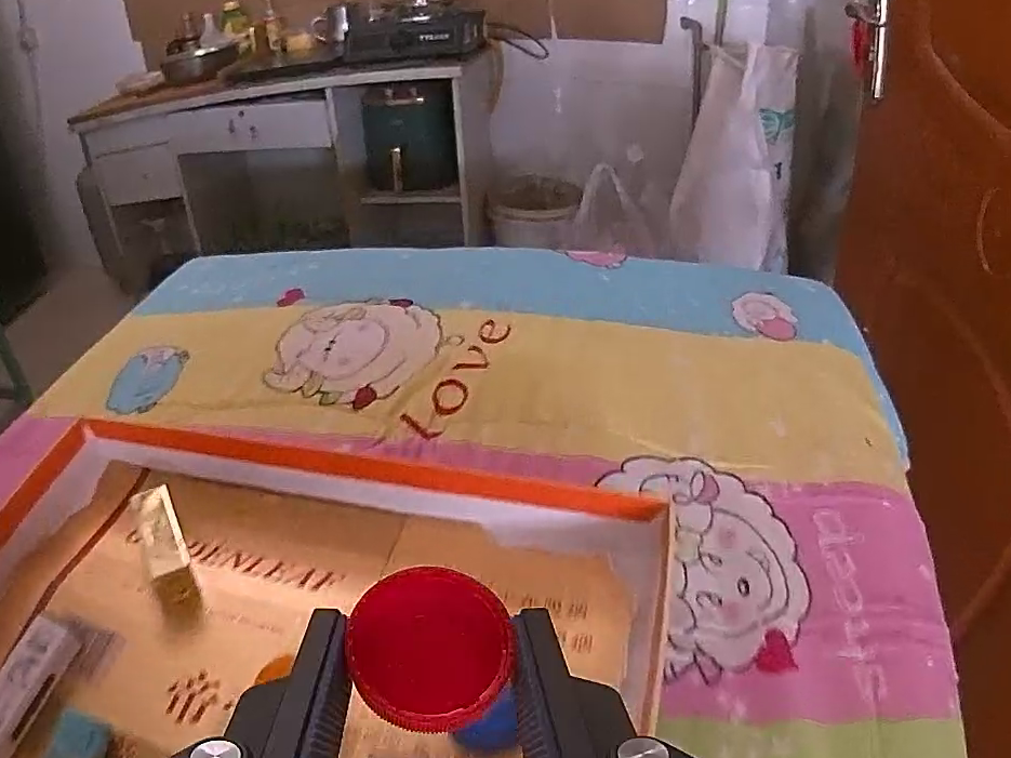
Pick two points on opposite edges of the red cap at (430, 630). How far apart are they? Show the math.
Physical size: about 3.0 cm
Edge pixels: (430, 567), (430, 731)
Apparent size = 731 - 567 = 164 px
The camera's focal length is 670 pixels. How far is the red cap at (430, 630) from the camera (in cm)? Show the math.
Distance from the camera = focal length * physical size / apparent size = 670 * 3.0 / 164 = 12.3 cm
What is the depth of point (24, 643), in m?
0.237
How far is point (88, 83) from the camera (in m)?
2.024
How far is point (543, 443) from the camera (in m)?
0.326
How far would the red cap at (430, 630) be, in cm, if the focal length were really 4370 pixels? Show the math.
Distance from the camera = focal length * physical size / apparent size = 4370 * 3.0 / 164 = 79.9 cm
